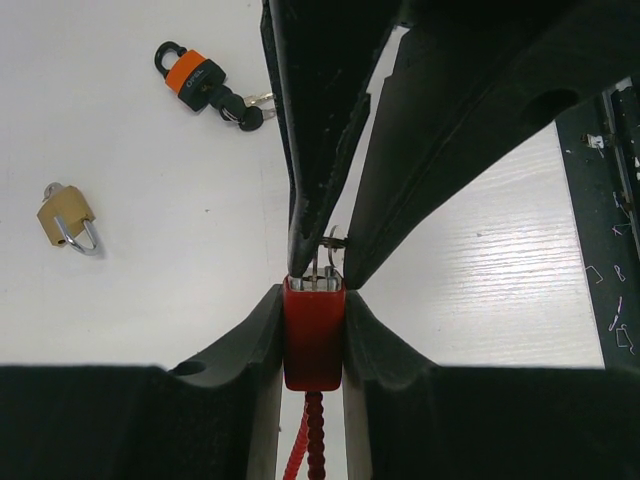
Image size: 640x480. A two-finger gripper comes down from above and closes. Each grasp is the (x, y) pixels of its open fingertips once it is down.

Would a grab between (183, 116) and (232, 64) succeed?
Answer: Yes

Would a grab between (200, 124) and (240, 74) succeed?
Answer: Yes

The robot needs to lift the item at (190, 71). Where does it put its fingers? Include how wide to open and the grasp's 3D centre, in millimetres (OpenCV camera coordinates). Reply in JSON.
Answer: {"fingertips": [[178, 123], [241, 61]], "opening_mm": 83, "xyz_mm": [-105, -142, 363]}

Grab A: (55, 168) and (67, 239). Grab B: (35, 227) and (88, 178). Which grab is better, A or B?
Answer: B

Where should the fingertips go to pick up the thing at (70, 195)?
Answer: [[37, 236], [92, 209]]

